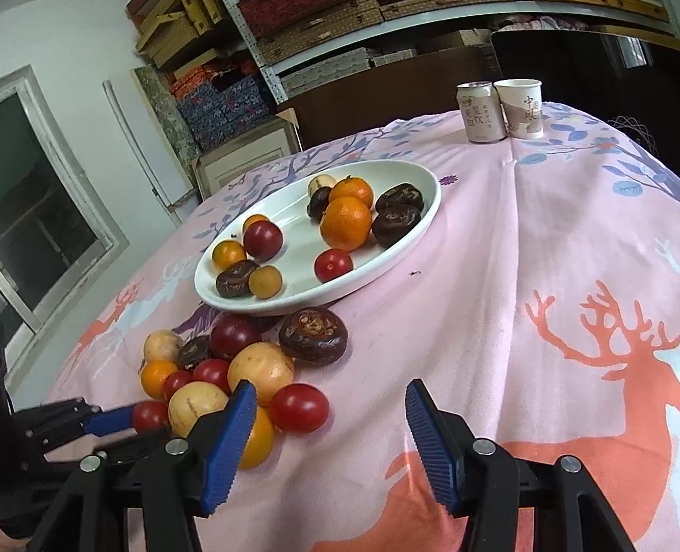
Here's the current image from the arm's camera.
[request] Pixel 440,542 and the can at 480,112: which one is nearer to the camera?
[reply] Pretty sure it's pixel 440,542.
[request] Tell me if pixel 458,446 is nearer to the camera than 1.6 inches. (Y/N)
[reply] N
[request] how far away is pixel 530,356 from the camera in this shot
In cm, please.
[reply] Estimated at 14.1 centimetres.
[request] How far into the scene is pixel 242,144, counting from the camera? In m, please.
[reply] About 1.363 metres from the camera.
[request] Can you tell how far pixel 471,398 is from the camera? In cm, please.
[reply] The depth is 13.5 centimetres.
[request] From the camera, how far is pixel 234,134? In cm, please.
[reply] Its depth is about 147.9 centimetres.
